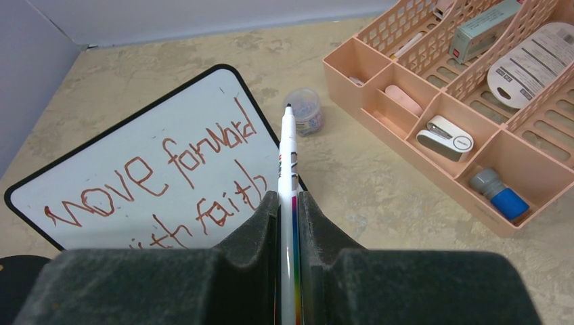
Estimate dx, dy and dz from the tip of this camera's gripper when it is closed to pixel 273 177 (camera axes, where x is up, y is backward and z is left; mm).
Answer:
(2, -229, 23)

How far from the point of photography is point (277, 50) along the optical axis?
1.977 feet

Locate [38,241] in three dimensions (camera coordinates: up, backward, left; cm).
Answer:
(-13.4, -52.5, 45.8)

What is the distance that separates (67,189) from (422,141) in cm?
43.9

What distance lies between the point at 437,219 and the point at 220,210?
0.925ft

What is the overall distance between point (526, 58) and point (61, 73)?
1.02 m

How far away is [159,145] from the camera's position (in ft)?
1.10

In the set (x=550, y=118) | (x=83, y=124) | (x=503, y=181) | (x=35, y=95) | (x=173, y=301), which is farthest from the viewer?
(x=35, y=95)

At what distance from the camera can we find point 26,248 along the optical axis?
52.1 cm

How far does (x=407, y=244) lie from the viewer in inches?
14.80

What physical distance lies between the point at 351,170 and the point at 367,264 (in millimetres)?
415

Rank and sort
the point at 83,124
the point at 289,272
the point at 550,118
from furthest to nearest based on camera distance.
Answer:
1. the point at 83,124
2. the point at 550,118
3. the point at 289,272

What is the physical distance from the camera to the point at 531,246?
0.34m

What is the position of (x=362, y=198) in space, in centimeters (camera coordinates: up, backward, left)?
(-4.4, -41.7, -9.9)

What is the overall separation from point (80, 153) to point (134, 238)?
0.12 metres

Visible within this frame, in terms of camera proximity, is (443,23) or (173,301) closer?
(173,301)

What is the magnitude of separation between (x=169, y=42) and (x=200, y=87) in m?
0.48

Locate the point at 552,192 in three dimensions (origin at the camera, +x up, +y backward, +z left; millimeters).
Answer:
(-27, -309, -277)

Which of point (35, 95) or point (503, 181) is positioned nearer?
point (503, 181)

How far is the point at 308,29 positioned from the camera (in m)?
0.61

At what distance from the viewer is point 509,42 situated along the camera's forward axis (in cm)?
40.5

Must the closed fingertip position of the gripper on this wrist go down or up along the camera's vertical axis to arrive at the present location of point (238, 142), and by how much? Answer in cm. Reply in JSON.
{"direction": "up", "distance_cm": 4.5}

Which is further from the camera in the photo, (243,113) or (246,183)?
(246,183)

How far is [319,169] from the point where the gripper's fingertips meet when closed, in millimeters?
308

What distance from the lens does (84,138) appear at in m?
0.62

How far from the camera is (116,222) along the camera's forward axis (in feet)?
1.17

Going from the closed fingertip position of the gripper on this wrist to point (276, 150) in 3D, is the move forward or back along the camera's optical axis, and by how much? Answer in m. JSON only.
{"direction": "forward", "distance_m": 0.217}
